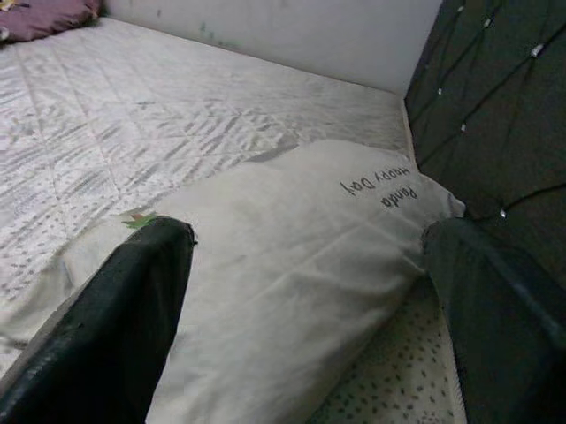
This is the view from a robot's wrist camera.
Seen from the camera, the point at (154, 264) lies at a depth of 7.6 centimetres.
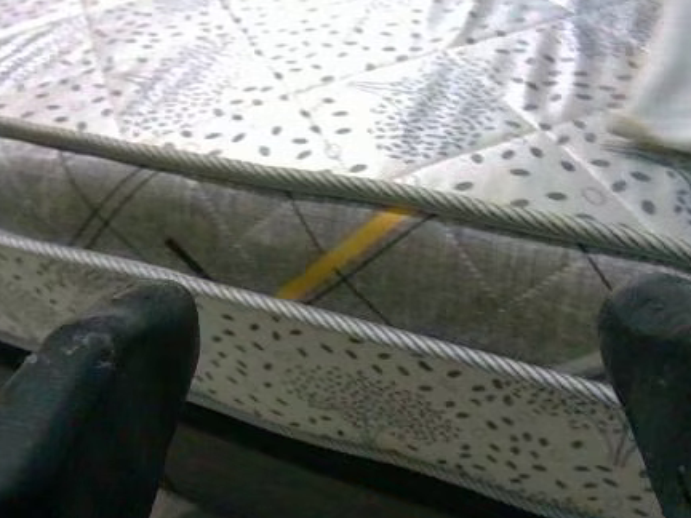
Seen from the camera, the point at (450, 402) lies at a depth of 34.6 centimetres.
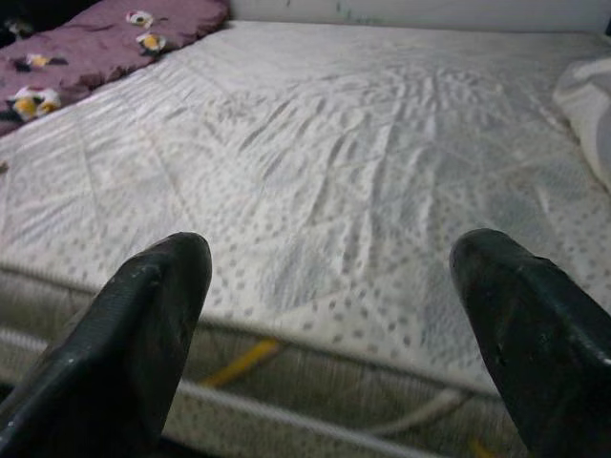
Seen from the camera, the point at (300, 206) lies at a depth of 46.4 centimetres.
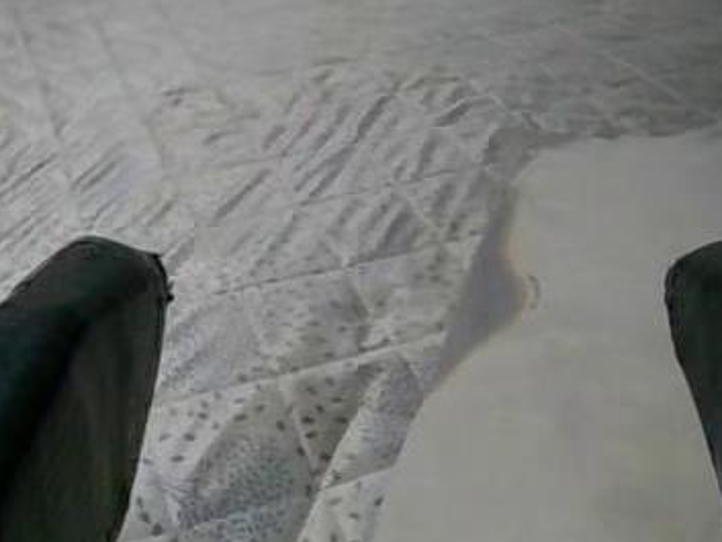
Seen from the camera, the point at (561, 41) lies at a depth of 103.8 centimetres.
